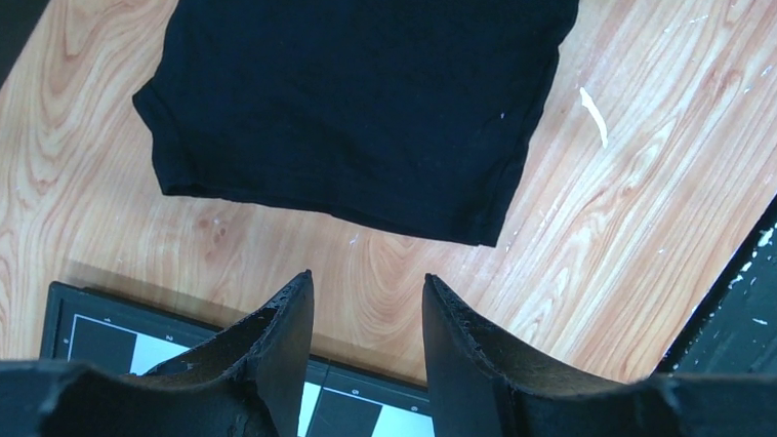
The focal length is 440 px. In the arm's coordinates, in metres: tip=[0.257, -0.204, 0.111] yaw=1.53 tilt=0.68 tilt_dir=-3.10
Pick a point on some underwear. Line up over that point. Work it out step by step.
Underwear: pixel (360, 94)
Spot straight below the gripper: (379, 226)
Offset right in the picture ≈ -0.011 m
Offset up in the picture ≈ 0.069 m
Picture right, in the arm's axes = (cos(yaw), sin(yaw)) = (cos(1.53), sin(1.53)) = (0.041, 0.999)
Picture up, in the arm's axes = (-sin(yaw), cos(yaw)) = (-0.999, 0.041)
Move = offset right × picture right + offset up × picture up = -0.011 × (0.041, 0.999) + 0.069 × (-0.999, 0.041) = (-0.069, -0.008) m
Target = tip + move = (0.257, -0.204) + (-0.069, -0.008) = (0.188, -0.212) m
Length of the move = √((-0.069)² + (-0.008)²) = 0.069 m
Lined up before moving (within 0.02 m)? 0.069 ≥ 0.02, so no
